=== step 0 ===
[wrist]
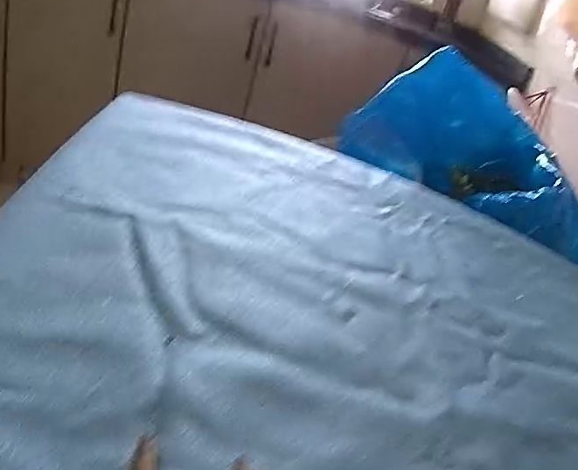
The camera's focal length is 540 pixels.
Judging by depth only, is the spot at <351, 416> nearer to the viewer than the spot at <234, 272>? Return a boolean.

true

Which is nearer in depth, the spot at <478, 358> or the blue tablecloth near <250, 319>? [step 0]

the blue tablecloth near <250, 319>

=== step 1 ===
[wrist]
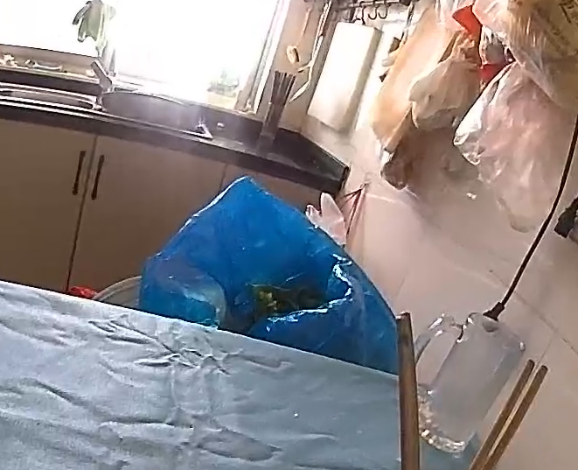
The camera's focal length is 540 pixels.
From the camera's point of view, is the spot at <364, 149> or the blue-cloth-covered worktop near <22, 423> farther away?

the spot at <364, 149>

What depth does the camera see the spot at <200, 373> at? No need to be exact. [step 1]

21 in

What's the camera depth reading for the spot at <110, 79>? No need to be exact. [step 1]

66 in

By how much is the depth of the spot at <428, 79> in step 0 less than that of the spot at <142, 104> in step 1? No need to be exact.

31 in

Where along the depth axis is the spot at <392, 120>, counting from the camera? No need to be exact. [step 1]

47 in

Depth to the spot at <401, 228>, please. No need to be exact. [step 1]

49 in

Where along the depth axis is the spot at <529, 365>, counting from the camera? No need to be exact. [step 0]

15 in

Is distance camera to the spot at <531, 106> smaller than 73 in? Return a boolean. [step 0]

true

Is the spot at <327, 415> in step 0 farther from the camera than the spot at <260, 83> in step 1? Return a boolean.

false

